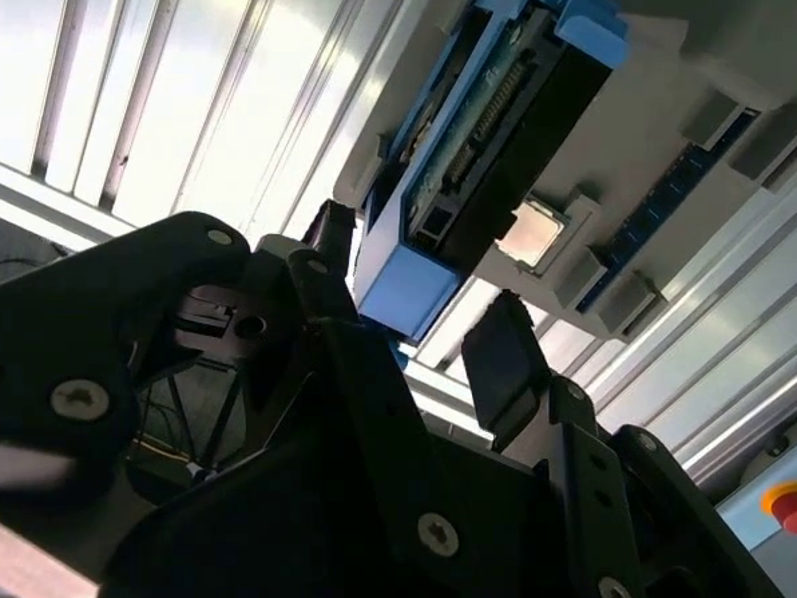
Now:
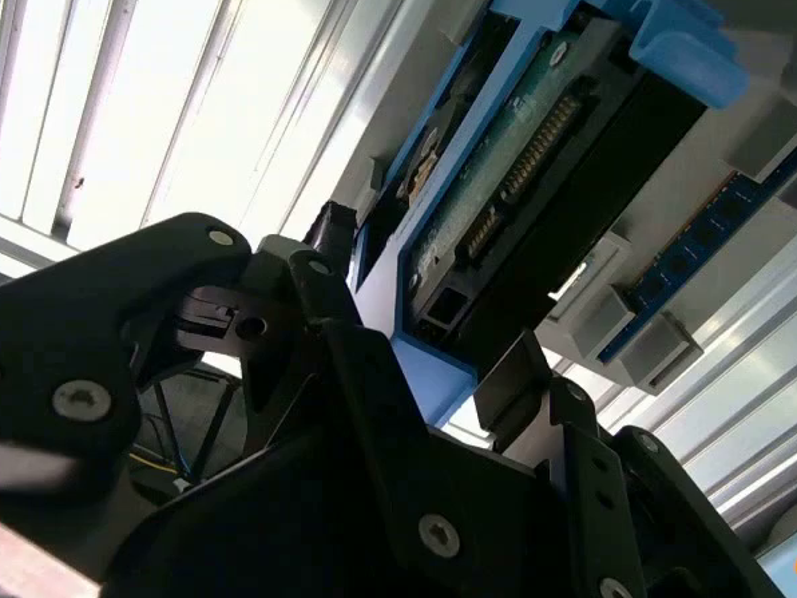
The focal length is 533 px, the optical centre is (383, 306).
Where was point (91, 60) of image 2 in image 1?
[138, 53]
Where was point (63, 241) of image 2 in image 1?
[109, 212]
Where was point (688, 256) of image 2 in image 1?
[651, 216]
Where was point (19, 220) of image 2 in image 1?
[71, 193]
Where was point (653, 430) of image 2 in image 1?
[631, 382]
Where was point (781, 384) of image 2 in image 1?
[739, 341]
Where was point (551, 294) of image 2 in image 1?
[513, 212]
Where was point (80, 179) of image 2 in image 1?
[124, 158]
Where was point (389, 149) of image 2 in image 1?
[393, 127]
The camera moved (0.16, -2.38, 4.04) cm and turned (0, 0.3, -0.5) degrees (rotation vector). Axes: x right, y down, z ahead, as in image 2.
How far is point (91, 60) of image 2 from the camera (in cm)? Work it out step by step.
Same point in image 1: (138, 53)
Lens distortion: small
Corrected for the turn = (138, 53) rotated by (0, -0.3, 0.5) degrees = (137, 50)
Parallax in x = 137 - 91 = 46 px
Pixels from centre = 137 - 383 = -246 px
Depth = (focal length * move right - pixels from centre * move ahead) / parallax = (533 * 0.16 - (-246) * 4.04) / 46 = (85.28 - (-993.84)) / 46 = 1079.12 / 46 = 23.5 cm
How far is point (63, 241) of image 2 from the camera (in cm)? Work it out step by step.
Same point in image 1: (109, 212)
Lens distortion: small
Corrected for the turn = (109, 212) rotated by (0, -0.3, 0.5) degrees = (106, 209)
Parallax in x = 106 - 63 = 43 px
Pixels from centre = 106 - 383 = -277 px
Depth = (focal length * move right - pixels from centre * move ahead) / parallax = (533 * 0.16 - (-277) * 4.04) / 43 = (85.28 - (-1119.08)) / 43 = 1204.36 / 43 = 28.0 cm
